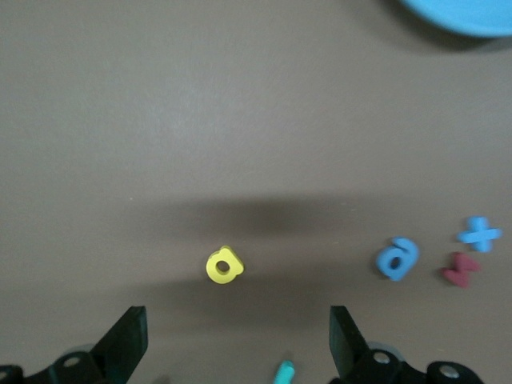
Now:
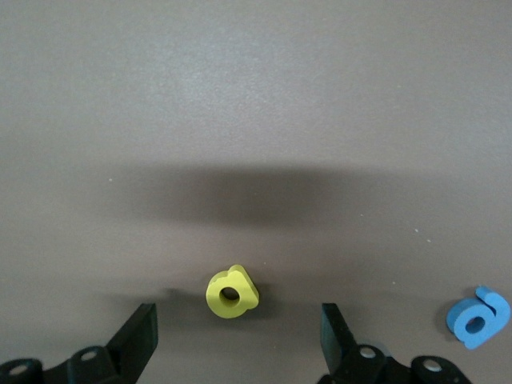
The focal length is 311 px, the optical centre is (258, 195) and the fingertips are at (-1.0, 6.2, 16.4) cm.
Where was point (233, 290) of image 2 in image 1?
[224, 263]
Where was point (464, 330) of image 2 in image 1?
[388, 268]
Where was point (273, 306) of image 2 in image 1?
[255, 270]
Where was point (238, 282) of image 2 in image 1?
[228, 256]
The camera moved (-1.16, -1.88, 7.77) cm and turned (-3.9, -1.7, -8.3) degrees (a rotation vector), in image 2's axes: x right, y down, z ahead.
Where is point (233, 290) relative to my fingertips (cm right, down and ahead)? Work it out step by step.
Same point in image 1: (224, 263)
Lens distortion: small
Corrected for the turn = (224, 263) rotated by (3.9, 1.7, 8.3) degrees = (226, 236)
Parallax in y = 236 - 290 = -54 px
Pixels from centre = 236 - 195 = 41 px
Depth = (focal length * move down - pixels from centre * move ahead) / parallax = (311 * (-1.88) - 41 * 7.77) / (-54) = (-584.68 - 318.57) / (-54) = -903.25 / (-54) = 16.7 cm
Right of the camera = (x - centre x) * depth / focal length = (233 - 258) * 16.7 / 311 = -1.3 cm
Down from the camera = (y - centre y) * depth / focal length = (290 - 195) * 16.7 / 311 = 5.1 cm
From the fingertips = (right, down, depth) - fingertips = (-1.3, 5.1, 16.7) - (-1.0, 6.2, 16.4) = (-0.3, -1.1, 0.3) cm
Is that point where the fingertips would close? maybe
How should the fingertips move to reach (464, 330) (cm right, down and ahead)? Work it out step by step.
Same point in image 1: (388, 268)
Lens distortion: small
Corrected for the turn = (388, 268) rotated by (3.9, 1.7, 8.3) degrees = (386, 265)
Parallax in x = 386 - 464 = -78 px
Pixels from centre = 386 - 258 = 128 px
Depth = (focal length * move right - pixels from centre * move ahead) / parallax = (311 * (-1.16) - 128 * 7.77) / (-78) = (-360.76 - 994.56) / (-78) = -1355.32 / (-78) = 17.4 cm
Right of the camera ≈ 11.7 cm
Down from the camera ≈ 7.7 cm
From the fingertips = (right, down, depth) - fingertips = (11.7, 7.7, 17.4) - (-1.0, 6.2, 16.4) = (12.7, 1.5, 1.0) cm
Is that point where the fingertips would close? no
